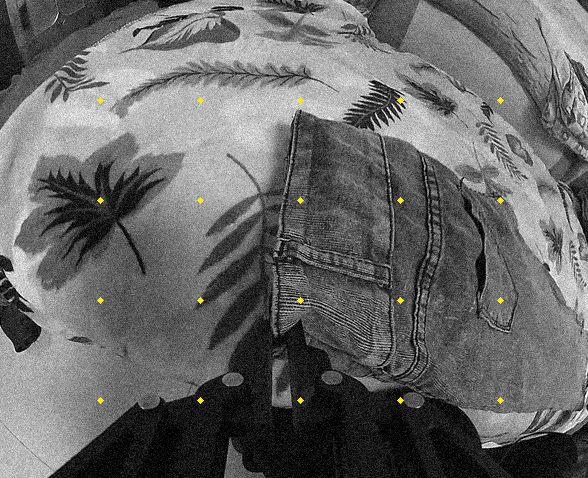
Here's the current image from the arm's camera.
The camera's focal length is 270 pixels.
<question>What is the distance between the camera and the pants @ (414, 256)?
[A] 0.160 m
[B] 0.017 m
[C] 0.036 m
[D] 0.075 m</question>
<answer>A</answer>
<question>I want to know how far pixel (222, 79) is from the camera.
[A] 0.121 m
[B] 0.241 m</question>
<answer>B</answer>
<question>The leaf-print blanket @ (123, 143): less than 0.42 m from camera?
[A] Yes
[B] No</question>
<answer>A</answer>
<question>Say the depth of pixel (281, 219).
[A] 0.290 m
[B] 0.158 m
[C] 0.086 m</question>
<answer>B</answer>
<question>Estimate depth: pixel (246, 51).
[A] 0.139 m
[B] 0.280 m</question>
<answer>B</answer>
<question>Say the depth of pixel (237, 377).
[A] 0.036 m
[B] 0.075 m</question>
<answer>B</answer>
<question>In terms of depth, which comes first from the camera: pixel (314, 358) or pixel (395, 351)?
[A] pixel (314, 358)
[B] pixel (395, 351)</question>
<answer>A</answer>
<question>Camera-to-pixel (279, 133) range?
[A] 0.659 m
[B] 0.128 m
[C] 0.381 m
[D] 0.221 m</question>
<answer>D</answer>
